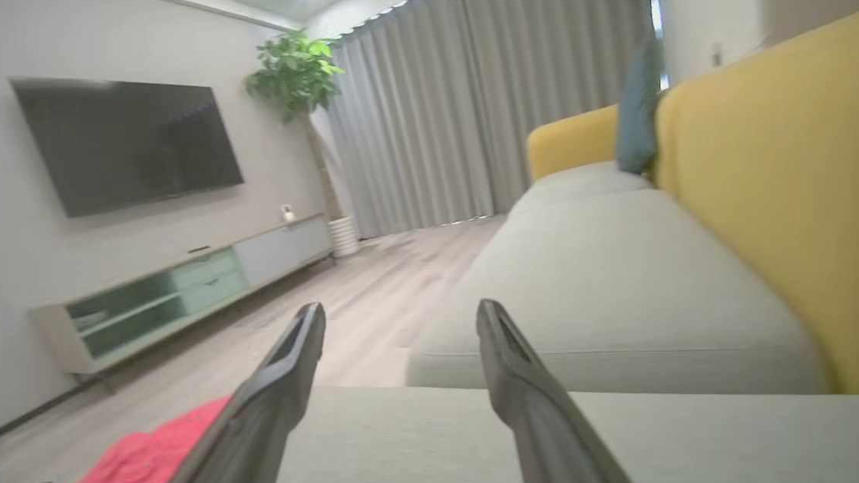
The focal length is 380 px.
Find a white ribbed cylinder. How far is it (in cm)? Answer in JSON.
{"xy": [342, 226], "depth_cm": 361.5}
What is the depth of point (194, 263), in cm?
225.0
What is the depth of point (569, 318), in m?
0.57
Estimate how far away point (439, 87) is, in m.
3.57
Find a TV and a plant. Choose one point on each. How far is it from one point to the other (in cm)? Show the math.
TV: at (130, 138), depth ≈ 226.1 cm
Plant: at (294, 84), depth ≈ 330.5 cm
Offset in the image plane ≈ 112.7 cm
Depth offset = 330.5 - 226.1 = 104.4 cm
Distance = √(offset in the image plane² + depth offset²) = √(112.7² + 104.4²) = 153.6 cm
